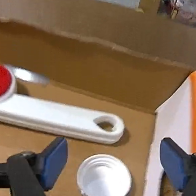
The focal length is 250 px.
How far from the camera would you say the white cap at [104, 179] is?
Close to 18.5cm.
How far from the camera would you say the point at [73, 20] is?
Close to 34.5cm.
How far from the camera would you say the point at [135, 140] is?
Close to 22.8cm.
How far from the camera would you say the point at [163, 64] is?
Close to 20.5cm.
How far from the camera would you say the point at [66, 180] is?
Close to 19.4cm.
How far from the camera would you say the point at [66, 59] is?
Close to 22.6cm.
